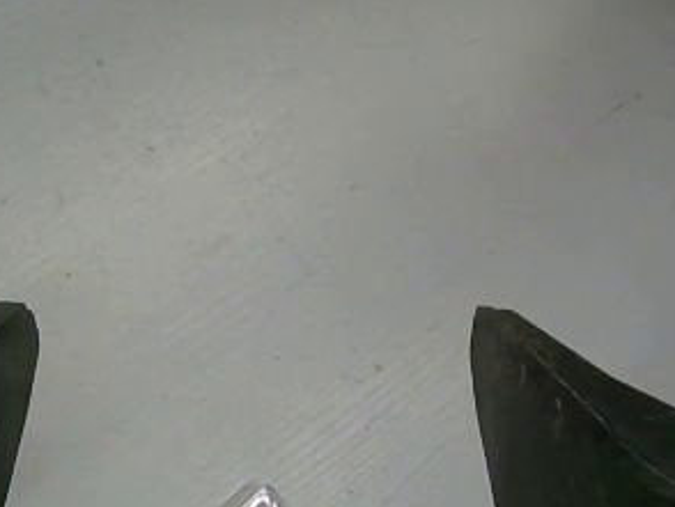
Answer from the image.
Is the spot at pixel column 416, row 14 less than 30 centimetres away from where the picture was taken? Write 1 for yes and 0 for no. 0
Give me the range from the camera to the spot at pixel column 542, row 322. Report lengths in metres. 0.385 metres
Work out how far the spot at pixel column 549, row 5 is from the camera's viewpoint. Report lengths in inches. 16.4 inches
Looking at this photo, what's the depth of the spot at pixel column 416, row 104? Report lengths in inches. 15.1 inches
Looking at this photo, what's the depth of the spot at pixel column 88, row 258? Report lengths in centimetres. 32.3 centimetres
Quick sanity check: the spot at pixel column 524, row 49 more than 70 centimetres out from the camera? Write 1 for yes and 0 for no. 0
